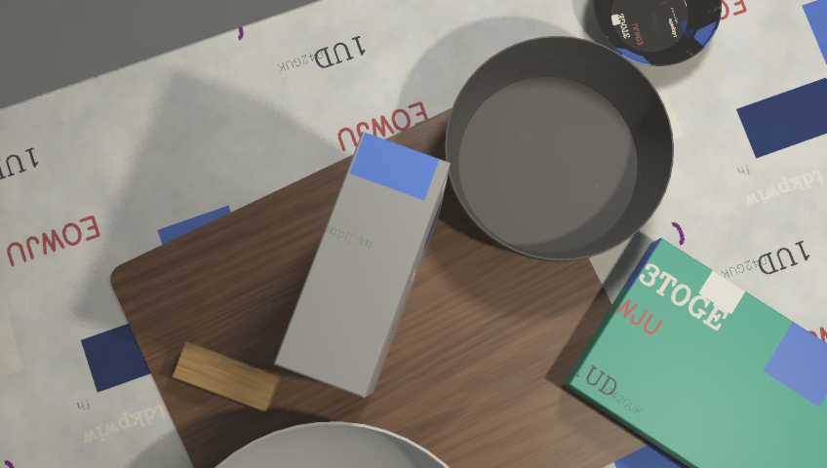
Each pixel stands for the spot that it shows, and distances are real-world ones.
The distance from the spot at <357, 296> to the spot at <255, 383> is 18.1 centimeters.
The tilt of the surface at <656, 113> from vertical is 6 degrees.
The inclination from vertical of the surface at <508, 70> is 14 degrees.
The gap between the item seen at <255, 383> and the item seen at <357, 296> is 1.7 centimeters.
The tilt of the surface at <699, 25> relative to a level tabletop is 54 degrees.
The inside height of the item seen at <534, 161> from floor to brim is 5.6 centimeters.
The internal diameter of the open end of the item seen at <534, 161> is 14.3 centimeters.
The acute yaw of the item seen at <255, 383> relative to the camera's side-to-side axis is 20 degrees.
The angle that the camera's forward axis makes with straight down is 7 degrees.
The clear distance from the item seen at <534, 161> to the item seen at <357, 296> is 0.9 centimeters.
